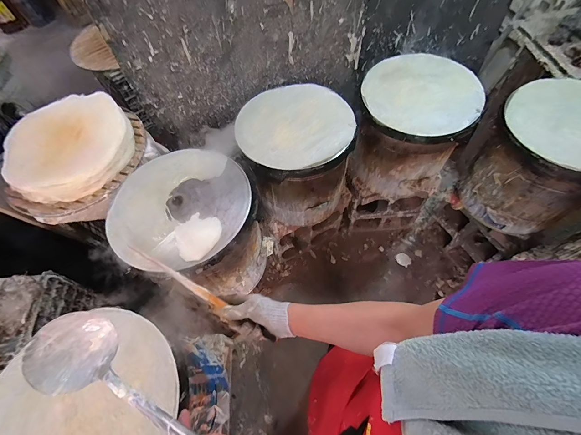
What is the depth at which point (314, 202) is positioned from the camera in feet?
3.468

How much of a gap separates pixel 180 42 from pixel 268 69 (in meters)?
0.318

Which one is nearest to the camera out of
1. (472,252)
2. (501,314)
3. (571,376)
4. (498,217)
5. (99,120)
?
(571,376)

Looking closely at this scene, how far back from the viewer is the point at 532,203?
39.38 inches

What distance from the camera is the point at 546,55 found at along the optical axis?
1.199m

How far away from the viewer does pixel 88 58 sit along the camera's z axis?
1.483 m

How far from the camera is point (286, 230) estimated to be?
129.0cm

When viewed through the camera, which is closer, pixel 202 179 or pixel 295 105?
pixel 202 179

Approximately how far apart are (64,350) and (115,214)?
1.525 feet

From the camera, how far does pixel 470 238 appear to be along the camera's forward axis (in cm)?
148.3

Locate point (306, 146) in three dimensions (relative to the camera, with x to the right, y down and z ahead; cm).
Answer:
(5.2, -22.5, 90.0)

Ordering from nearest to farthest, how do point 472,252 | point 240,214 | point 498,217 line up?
point 240,214, point 498,217, point 472,252

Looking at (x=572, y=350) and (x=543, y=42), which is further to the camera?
(x=543, y=42)

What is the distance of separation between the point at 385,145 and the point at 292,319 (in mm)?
749

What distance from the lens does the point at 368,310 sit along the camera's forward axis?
0.455 meters

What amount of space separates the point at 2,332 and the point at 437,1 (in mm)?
1751

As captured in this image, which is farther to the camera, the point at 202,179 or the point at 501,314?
the point at 202,179

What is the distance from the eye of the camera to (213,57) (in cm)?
99.3

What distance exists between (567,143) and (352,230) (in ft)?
3.546

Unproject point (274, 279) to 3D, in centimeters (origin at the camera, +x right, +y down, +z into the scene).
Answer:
(-9.5, 36.5, 165.4)

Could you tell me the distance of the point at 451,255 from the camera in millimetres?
1728

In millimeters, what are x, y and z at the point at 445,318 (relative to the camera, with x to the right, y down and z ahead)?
(165, 107, 300)

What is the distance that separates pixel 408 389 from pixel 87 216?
1078 mm
